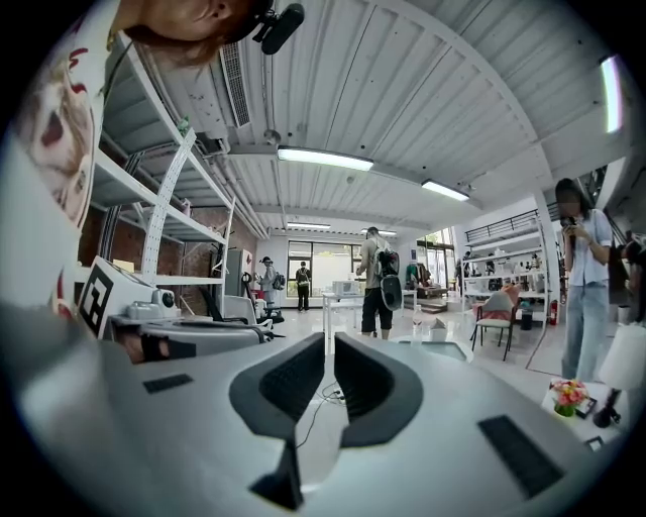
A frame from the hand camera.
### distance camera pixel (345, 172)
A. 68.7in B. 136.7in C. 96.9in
C.

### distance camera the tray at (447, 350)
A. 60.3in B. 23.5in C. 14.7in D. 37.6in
B.

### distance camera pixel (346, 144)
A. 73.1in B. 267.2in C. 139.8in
A.

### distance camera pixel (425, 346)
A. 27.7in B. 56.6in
A.

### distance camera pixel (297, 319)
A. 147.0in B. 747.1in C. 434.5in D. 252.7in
A.

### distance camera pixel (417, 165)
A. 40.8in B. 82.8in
B.

